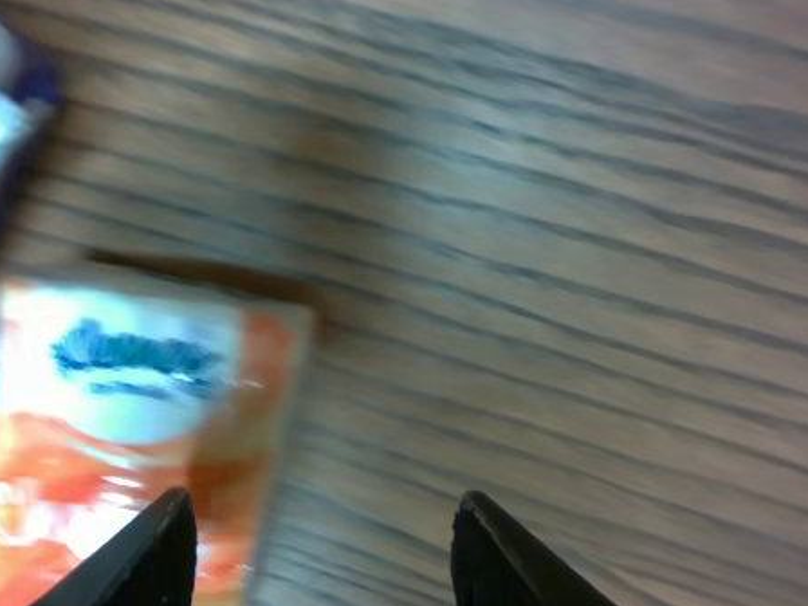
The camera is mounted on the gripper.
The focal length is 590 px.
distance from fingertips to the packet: 39 millimetres.
